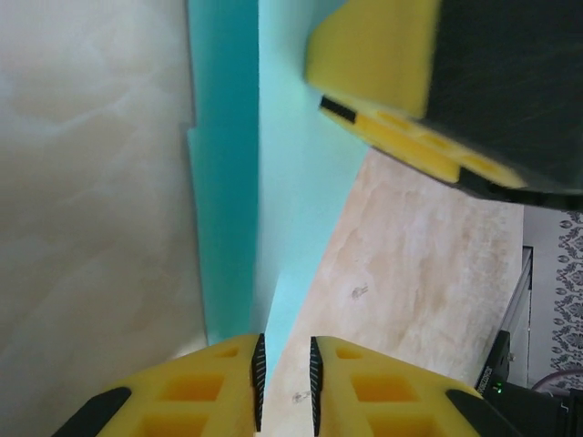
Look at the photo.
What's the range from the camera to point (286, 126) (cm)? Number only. 11.9
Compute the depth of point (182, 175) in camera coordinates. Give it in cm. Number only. 9.3
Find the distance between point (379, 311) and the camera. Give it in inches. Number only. 7.3
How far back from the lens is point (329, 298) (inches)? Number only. 5.9
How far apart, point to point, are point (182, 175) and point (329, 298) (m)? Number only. 0.084
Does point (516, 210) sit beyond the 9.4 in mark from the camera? yes
